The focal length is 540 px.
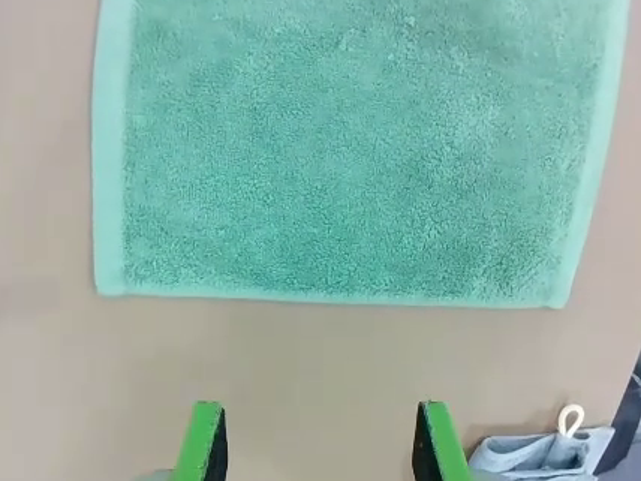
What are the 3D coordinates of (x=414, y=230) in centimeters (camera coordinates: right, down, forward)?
(6.0, -0.7, 34.6)

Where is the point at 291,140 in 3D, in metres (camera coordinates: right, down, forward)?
(-0.017, -0.059, 0.314)

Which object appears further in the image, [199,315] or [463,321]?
[463,321]

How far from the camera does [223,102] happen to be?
300mm

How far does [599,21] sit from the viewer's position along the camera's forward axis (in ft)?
1.068

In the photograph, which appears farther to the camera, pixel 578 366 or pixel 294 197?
pixel 578 366

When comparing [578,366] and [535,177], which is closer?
[535,177]

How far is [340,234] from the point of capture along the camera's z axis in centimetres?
33.7

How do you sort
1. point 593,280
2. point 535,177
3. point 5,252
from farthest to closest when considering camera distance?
1. point 593,280
2. point 535,177
3. point 5,252

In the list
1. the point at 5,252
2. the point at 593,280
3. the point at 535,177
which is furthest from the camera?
the point at 593,280

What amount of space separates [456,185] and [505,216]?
0.045m

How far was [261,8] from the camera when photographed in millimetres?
287

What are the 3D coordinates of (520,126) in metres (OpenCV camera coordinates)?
(0.132, -0.077, 0.339)

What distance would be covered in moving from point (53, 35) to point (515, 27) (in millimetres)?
279

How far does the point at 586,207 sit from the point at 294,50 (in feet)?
0.774

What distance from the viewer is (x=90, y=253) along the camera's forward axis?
0.310m

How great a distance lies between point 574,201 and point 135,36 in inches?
12.22

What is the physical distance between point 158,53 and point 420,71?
153mm

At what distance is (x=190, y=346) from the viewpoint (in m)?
0.342

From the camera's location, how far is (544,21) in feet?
1.047

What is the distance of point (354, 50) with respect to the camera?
30.4 centimetres

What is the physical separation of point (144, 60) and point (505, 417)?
378mm

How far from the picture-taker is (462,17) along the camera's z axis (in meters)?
0.309
